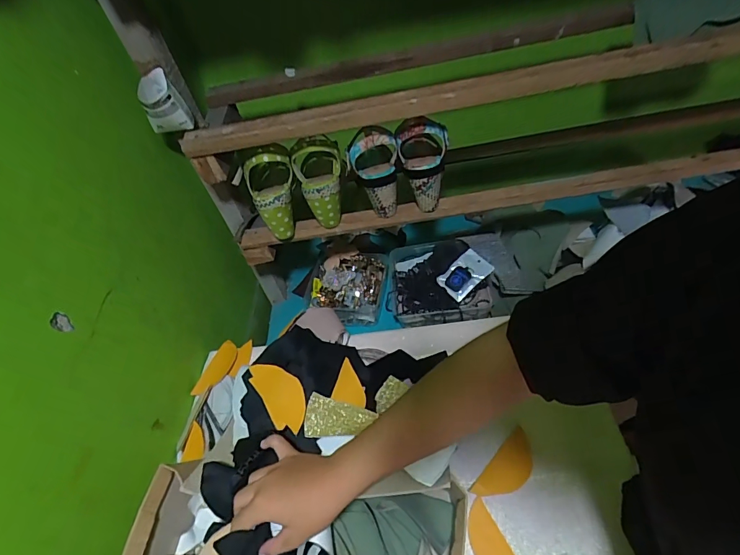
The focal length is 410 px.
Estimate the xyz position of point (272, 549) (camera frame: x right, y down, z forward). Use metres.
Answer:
(-0.094, 0.262, 0.396)

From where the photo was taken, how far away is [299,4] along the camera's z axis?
1.935 feet

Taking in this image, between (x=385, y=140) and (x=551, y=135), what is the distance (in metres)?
0.41

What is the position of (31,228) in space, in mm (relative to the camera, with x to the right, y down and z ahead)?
(-345, -50, 420)

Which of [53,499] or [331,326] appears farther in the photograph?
[331,326]

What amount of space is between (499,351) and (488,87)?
0.36 metres

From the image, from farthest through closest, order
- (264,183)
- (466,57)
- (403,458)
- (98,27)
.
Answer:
(264,183) → (466,57) → (98,27) → (403,458)

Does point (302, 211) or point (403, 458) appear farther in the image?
point (302, 211)

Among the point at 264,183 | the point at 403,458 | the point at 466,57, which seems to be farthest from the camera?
the point at 264,183

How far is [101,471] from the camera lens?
0.45 metres

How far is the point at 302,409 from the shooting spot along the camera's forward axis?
506 mm

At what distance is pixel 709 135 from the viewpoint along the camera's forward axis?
0.87m

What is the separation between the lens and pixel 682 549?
0.25 m

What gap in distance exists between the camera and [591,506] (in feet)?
1.57

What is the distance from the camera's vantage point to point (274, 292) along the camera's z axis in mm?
934

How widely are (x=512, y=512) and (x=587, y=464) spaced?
108 mm

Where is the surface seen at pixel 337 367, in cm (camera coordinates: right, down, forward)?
(-4.3, 11.9, 54.8)

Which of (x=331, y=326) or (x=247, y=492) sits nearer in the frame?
(x=247, y=492)

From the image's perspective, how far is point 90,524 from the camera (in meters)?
0.42

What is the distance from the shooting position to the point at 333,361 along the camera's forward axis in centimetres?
55.1

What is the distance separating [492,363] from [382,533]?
0.867ft

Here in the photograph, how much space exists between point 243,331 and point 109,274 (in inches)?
14.28

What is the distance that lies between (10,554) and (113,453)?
0.429 feet
